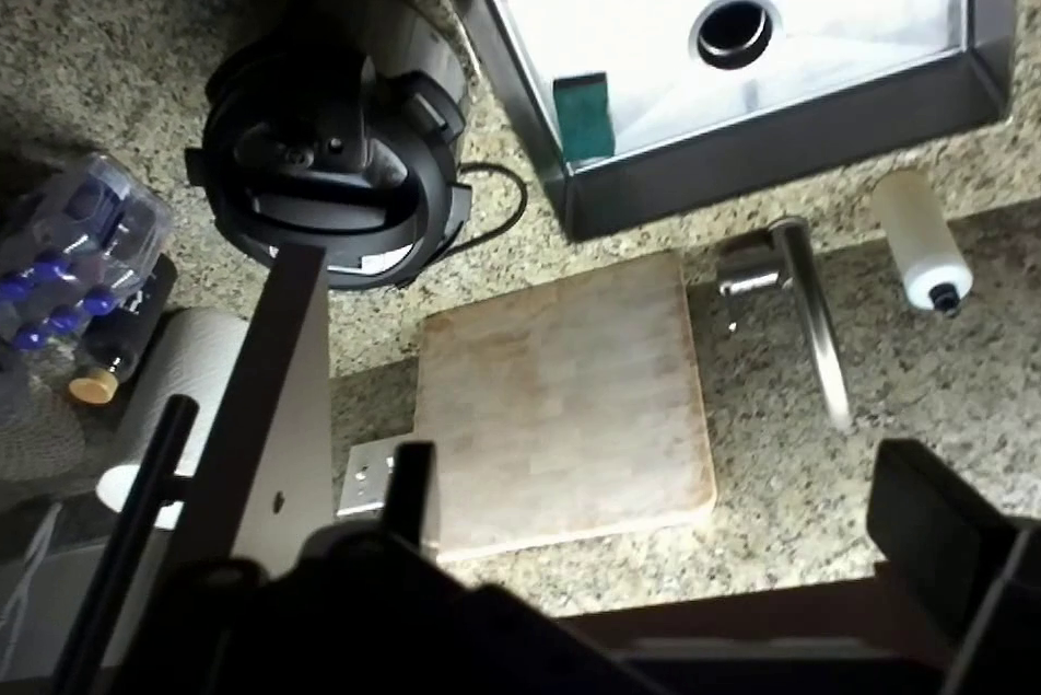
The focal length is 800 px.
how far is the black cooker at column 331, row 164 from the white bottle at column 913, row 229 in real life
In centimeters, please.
Approx. 65.3 centimeters

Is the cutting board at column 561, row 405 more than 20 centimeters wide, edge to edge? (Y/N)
Y

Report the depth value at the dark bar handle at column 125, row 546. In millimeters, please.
Approx. 264 millimeters

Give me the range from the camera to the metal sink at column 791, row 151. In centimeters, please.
Approx. 102.8 centimeters

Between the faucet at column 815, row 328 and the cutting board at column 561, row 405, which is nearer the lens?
The faucet

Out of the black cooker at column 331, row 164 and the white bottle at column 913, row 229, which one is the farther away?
The white bottle

